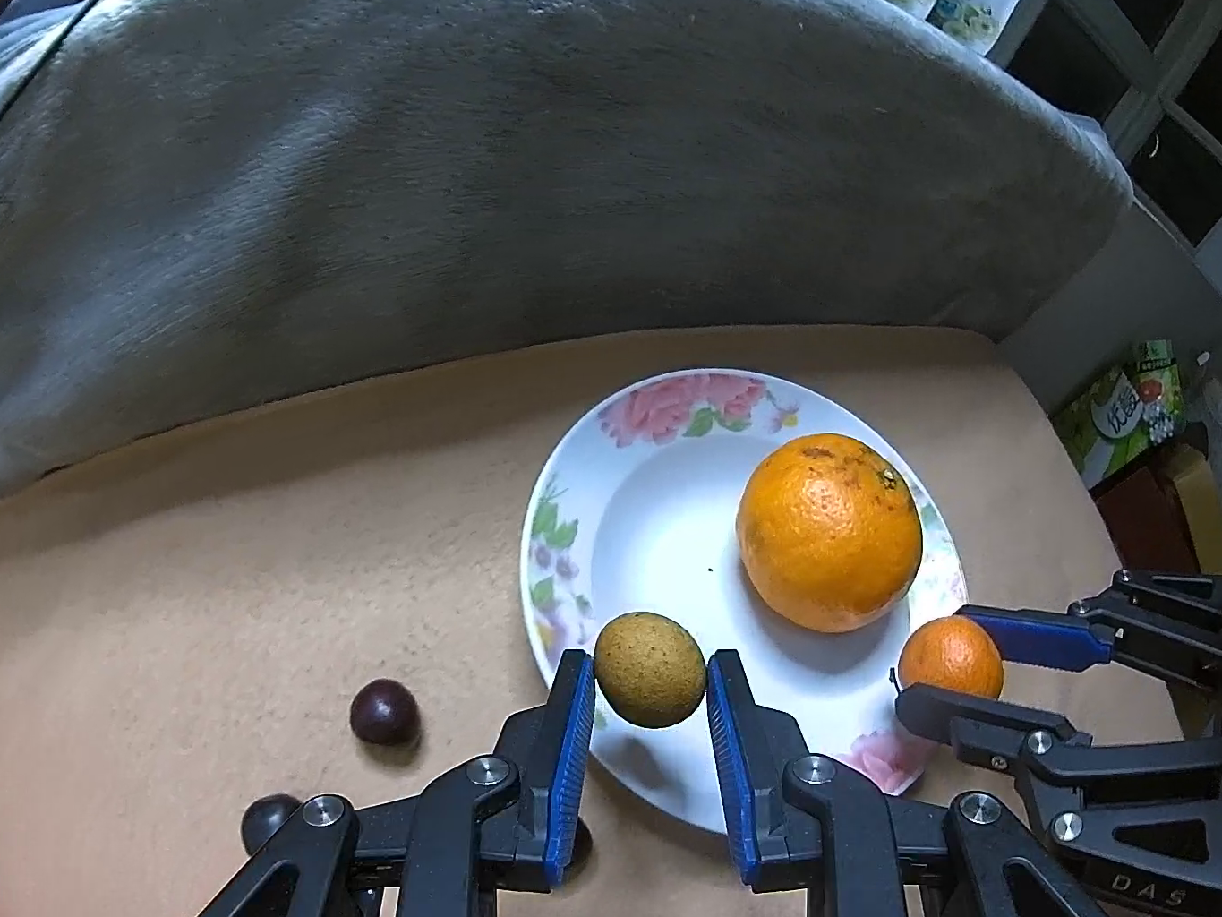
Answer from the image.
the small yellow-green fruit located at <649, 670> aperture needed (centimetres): 2.3
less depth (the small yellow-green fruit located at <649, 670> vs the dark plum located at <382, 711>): small yellow-green fruit
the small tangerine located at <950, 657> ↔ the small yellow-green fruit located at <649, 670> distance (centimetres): 9.6
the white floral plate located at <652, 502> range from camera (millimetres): 208
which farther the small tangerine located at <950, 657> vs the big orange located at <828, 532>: big orange
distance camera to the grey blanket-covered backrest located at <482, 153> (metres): 0.125
